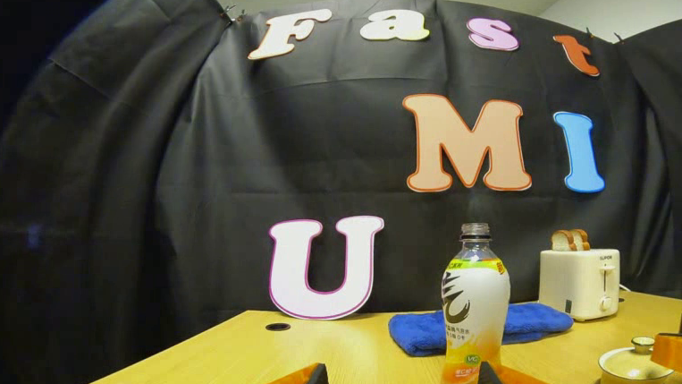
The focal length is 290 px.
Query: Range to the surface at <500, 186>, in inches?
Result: 28.1 inches
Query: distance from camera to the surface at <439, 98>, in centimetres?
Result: 77.8 centimetres
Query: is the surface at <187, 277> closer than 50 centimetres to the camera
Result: no
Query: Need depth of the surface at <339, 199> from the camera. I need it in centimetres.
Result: 79.0 centimetres
